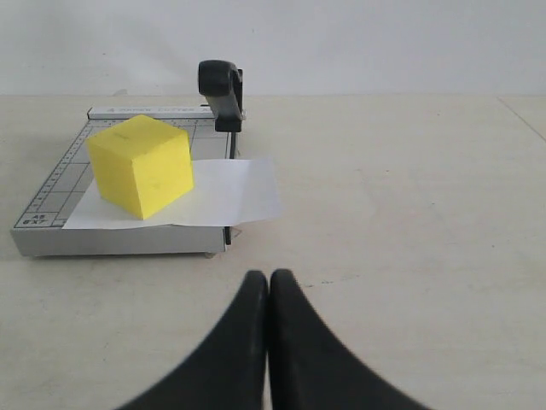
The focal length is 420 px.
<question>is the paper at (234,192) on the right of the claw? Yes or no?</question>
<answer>No.</answer>
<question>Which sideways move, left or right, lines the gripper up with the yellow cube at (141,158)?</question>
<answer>Left.</answer>
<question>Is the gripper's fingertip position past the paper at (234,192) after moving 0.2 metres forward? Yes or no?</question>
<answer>No.</answer>
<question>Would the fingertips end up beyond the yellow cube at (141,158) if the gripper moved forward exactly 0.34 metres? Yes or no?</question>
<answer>Yes.</answer>
